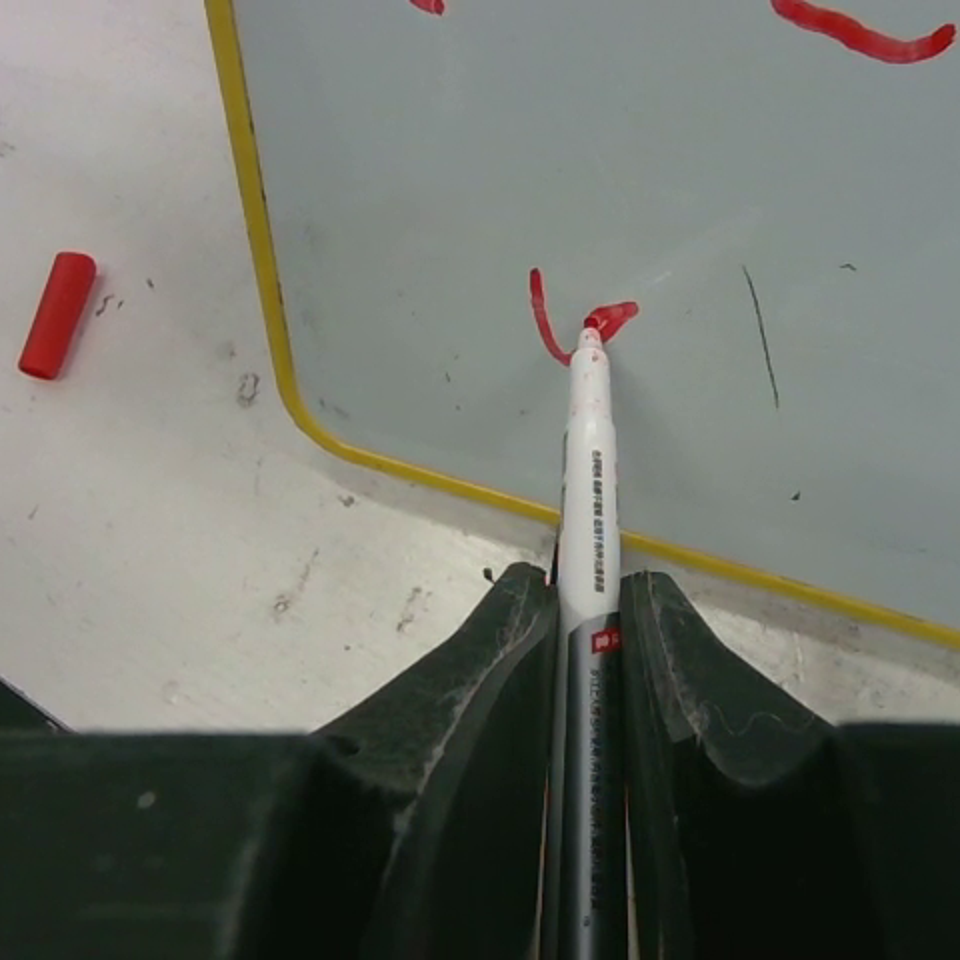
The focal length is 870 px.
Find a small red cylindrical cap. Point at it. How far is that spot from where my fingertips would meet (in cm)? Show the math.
Where the fingertips would meet: at (588, 585), depth ≈ 14.9 cm
Small red cylindrical cap: at (67, 291), depth ≈ 28.1 cm
Forward = object depth - fingertip depth = 28.1 - 14.9 = 13.2 cm
Right of the fingertips ≈ -17.3 cm
Down from the fingertips ≈ -7.9 cm
Distance = √(forward² + right² + down²) = √(13.2² + (-17.3)² + (-7.9)²) = 23.2 cm
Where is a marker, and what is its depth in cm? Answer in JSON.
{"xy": [585, 905], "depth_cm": 9.8}
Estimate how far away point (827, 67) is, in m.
0.143
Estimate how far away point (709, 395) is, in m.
0.193
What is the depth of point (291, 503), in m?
0.262
